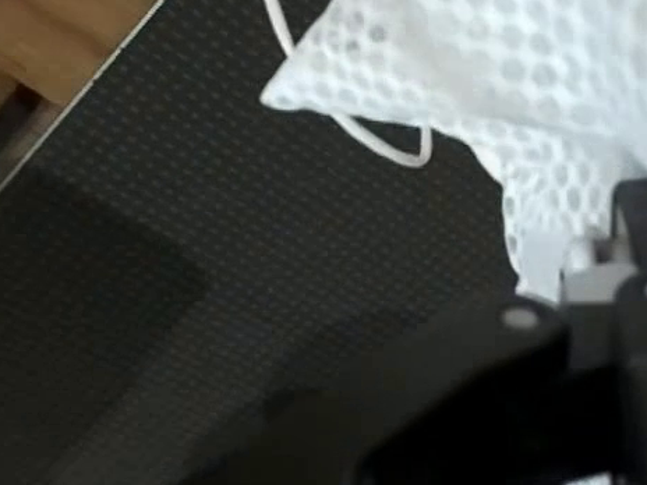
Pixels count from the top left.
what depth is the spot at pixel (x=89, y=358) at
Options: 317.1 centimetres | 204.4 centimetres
204.4 centimetres
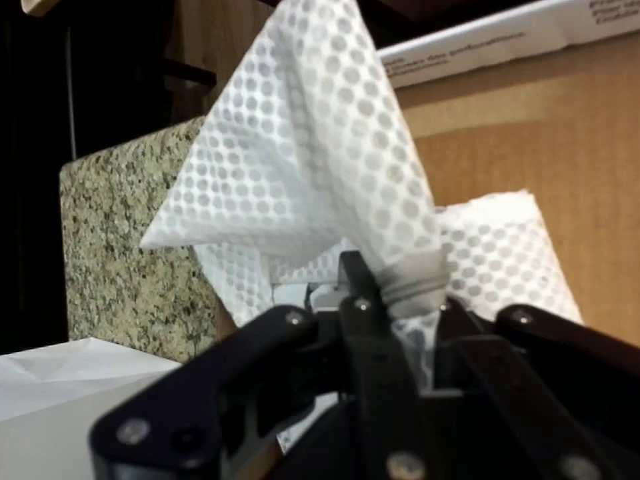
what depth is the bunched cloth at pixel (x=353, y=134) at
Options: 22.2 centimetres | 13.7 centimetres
13.7 centimetres
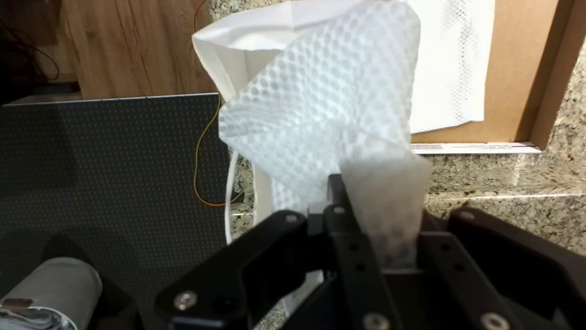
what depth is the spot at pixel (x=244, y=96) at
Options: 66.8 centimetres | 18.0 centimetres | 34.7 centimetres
18.0 centimetres
